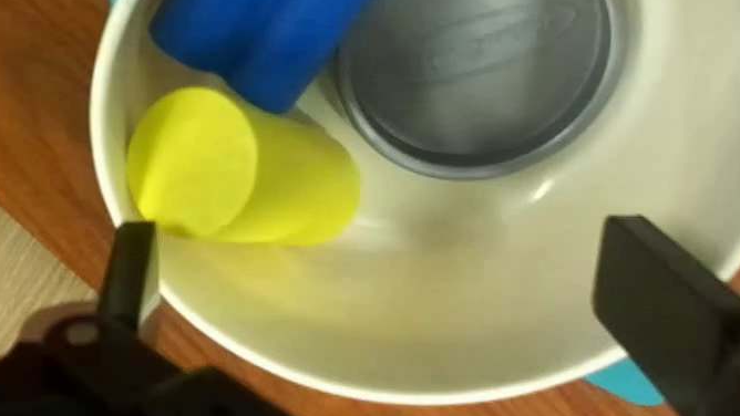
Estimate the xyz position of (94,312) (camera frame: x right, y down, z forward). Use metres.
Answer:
(-0.041, 0.016, 0.116)

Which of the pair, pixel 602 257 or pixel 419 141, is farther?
pixel 419 141

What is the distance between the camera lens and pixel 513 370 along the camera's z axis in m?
0.184

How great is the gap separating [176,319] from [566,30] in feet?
0.461

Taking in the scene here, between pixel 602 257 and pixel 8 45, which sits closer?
pixel 602 257

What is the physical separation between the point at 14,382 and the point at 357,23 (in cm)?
11.8

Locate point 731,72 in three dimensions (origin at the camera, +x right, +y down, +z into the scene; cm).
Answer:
(6.7, -2.6, 16.6)

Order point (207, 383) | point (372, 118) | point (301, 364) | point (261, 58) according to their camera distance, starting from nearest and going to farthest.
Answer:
1. point (207, 383)
2. point (261, 58)
3. point (301, 364)
4. point (372, 118)

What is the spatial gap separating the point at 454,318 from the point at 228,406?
0.111 metres

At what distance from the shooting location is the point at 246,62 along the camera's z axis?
0.513ft

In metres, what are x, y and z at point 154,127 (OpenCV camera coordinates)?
(-0.041, -0.015, 0.152)

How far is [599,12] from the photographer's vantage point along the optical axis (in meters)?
0.193

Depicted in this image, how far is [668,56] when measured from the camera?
0.185 m

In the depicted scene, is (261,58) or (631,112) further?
(631,112)

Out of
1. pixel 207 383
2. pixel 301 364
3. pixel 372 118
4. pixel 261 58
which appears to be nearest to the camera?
pixel 207 383

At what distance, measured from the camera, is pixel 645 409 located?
27.5cm

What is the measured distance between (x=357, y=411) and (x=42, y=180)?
0.126 metres

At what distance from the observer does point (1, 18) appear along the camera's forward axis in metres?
0.196

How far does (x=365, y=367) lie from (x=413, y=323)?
0.058ft

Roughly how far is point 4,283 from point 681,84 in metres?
0.197

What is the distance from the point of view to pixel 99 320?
11.4cm

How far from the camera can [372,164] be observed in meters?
0.210

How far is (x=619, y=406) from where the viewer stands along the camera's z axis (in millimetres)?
274
